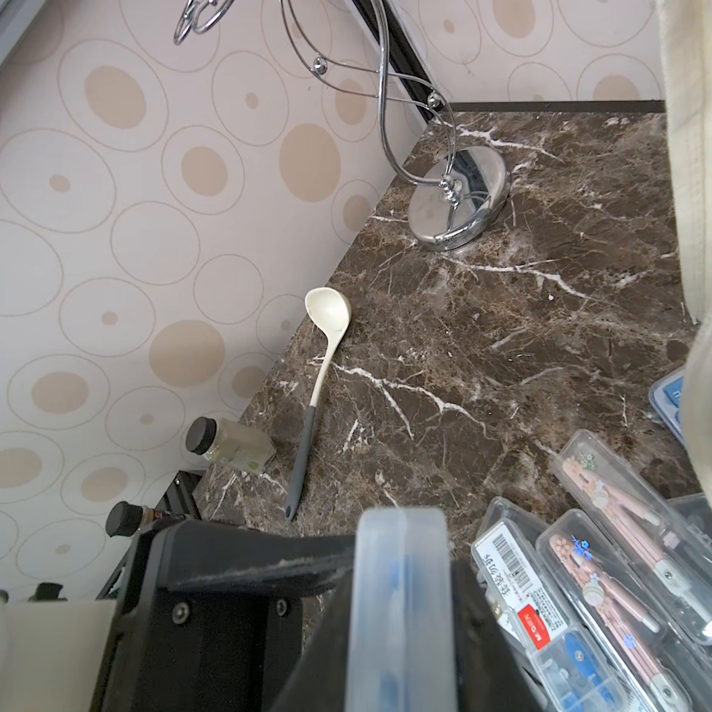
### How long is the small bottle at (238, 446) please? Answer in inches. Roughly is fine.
Approximately 4 inches.

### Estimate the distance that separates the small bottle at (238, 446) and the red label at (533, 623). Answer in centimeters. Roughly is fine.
Approximately 39 centimeters.

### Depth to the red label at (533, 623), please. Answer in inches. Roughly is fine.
Approximately 11 inches.

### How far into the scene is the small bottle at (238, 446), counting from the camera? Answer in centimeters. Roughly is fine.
Approximately 51 centimeters.

